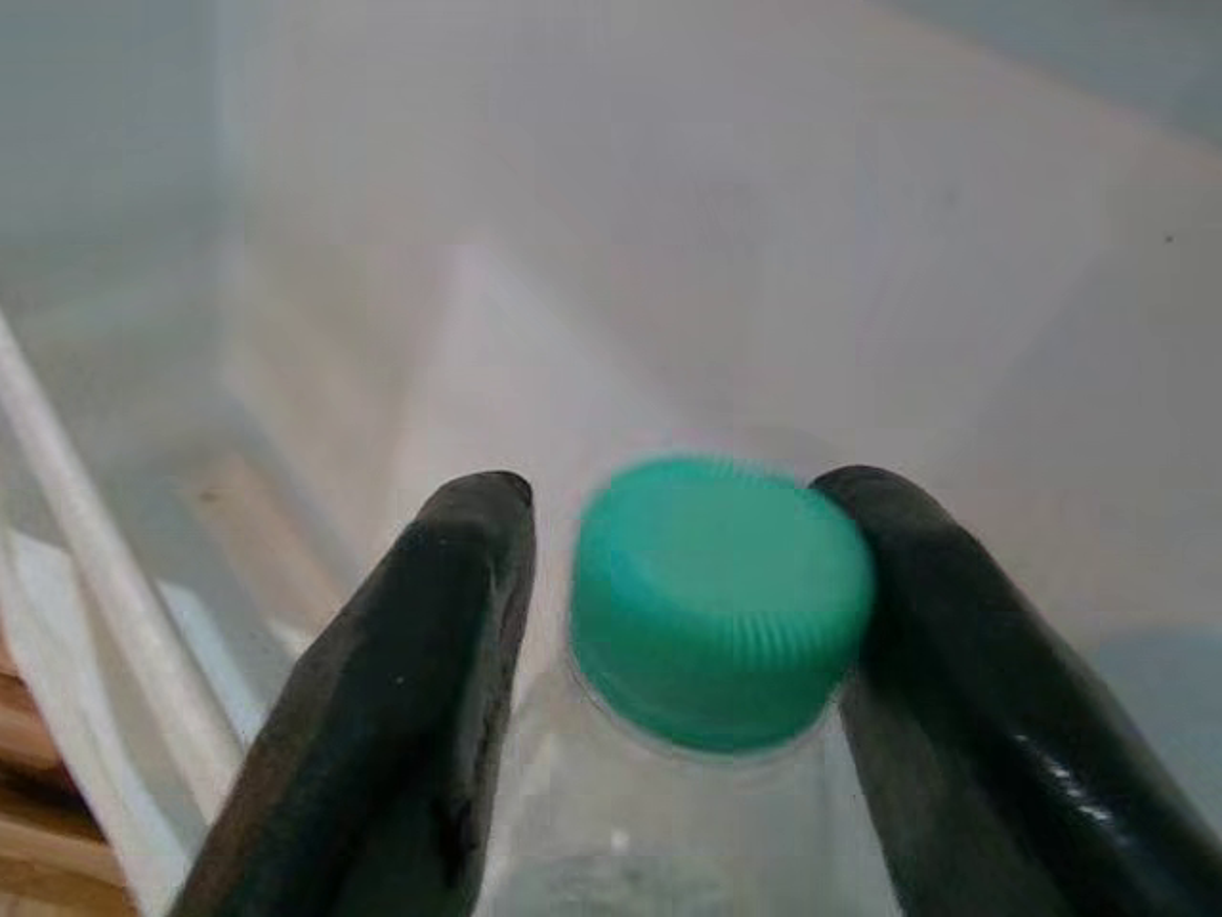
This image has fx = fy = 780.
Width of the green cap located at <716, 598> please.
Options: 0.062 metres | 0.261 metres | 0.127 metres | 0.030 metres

0.030 metres

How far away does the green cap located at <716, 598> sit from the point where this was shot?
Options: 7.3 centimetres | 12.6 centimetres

7.3 centimetres

